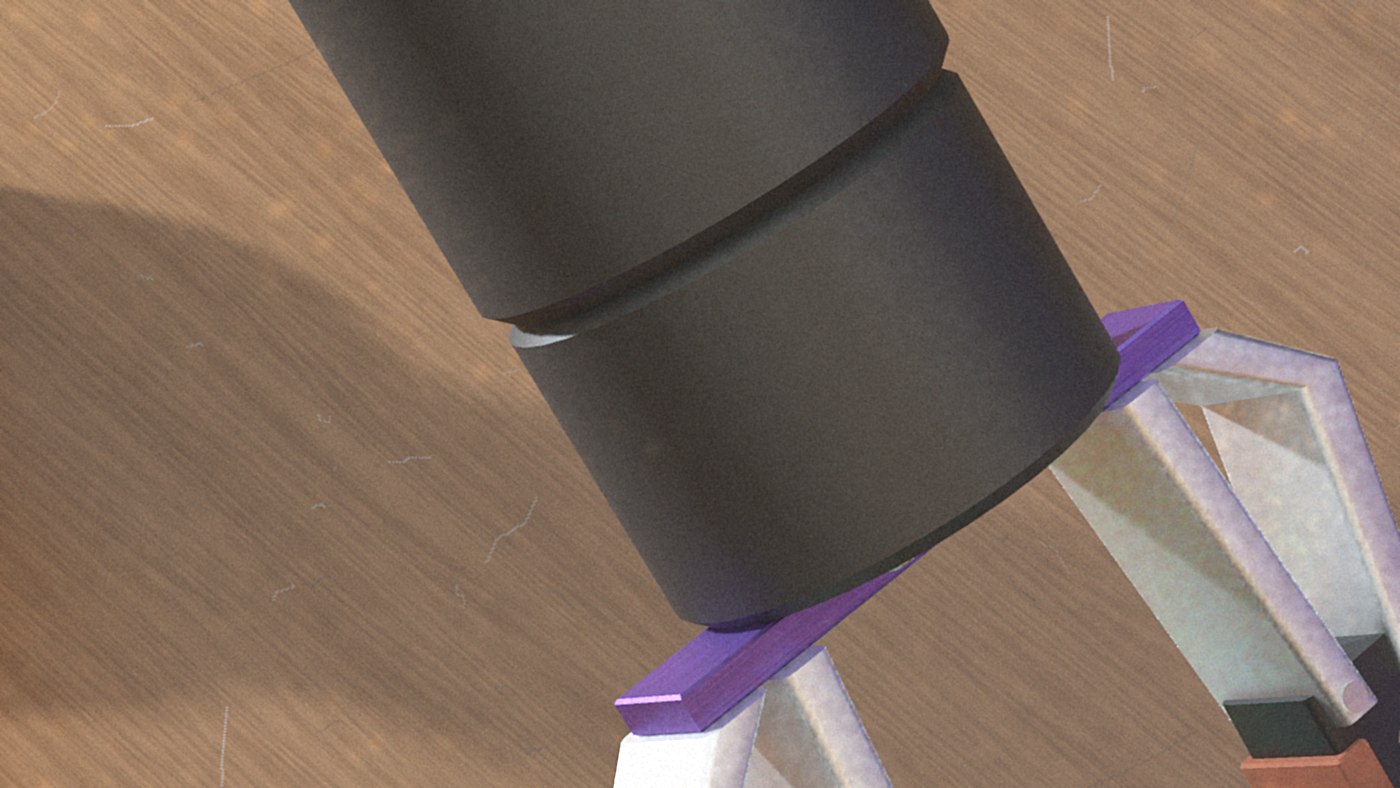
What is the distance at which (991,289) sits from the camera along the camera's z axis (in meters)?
0.60

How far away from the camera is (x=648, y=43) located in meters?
0.58

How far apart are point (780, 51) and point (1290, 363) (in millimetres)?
106

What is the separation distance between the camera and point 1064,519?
1.04m

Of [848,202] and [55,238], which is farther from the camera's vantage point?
[55,238]

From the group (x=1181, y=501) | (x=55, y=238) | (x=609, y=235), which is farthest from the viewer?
(x=55, y=238)

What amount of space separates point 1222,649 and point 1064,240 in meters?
0.43

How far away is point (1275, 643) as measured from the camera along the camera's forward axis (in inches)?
25.48

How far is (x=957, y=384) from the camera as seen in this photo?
23.45 inches

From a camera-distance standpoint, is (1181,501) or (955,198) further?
(1181,501)

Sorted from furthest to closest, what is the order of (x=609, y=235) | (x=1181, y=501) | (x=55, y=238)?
(x=55, y=238) > (x=1181, y=501) > (x=609, y=235)

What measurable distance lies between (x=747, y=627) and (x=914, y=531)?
3.1 centimetres

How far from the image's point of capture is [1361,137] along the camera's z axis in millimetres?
1102

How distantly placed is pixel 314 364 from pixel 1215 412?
16.99 inches

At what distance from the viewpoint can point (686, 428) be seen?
0.60 metres

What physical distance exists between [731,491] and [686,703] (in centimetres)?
2.9

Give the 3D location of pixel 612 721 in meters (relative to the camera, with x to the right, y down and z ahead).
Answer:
(-0.019, 0.072, 1.006)

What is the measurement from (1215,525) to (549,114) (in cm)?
12.0

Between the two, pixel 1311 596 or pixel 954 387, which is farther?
pixel 1311 596

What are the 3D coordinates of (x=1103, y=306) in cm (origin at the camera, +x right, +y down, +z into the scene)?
(9.5, -2.1, 107.3)

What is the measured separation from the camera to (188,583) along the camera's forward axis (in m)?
1.03

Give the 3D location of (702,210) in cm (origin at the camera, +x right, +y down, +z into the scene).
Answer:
(0.0, -2.3, 58.5)

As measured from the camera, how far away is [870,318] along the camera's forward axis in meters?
0.59
